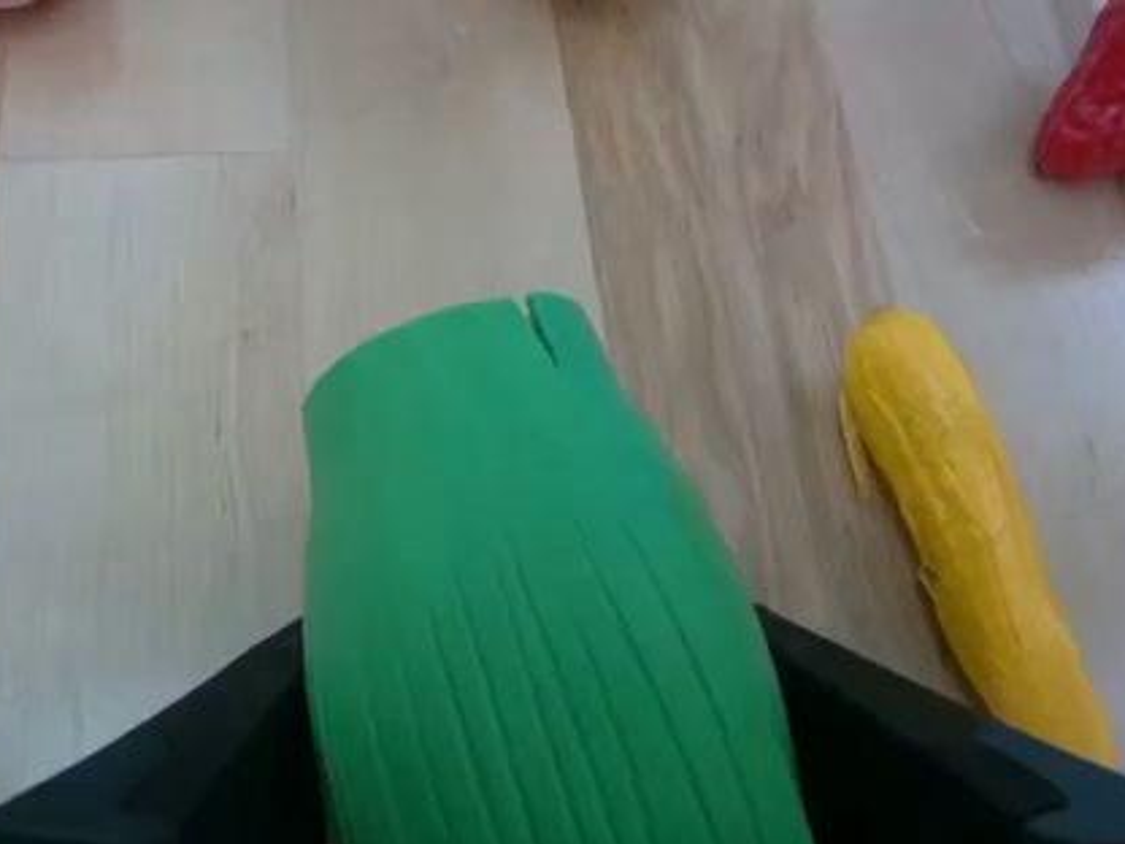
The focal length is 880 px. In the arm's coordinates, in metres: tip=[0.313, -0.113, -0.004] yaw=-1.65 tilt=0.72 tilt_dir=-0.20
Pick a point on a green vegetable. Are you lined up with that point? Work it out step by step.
Green vegetable: at (555, 674)
Where the gripper would land if it went straight down: (533, 649)
Offset right in the picture ≈ -0.005 m (as if seen from straight overhead; perspective puts the point's pixel right of the landing spot)
Offset up in the picture ≈ -0.008 m
Picture right, in the arm's axes = (cos(yaw), sin(yaw)) = (cos(-1.65), sin(-1.65)) = (-0.079, -0.997)
Picture up, in the arm's axes = (-sin(yaw), cos(yaw)) = (0.997, -0.079)
Move = offset right × picture right + offset up × picture up = -0.005 × (-0.079, -0.997) + (-0.008) × (0.997, -0.079) = (-0.008, 0.006) m
New position = tip + move = (0.313, -0.113) + (-0.008, 0.006) = (0.305, -0.107) m
Length of the move = √((-0.008)² + 0.006²) = 0.010 m
Lined up (within 0.02 m)? 0.010 < 0.02, so yes
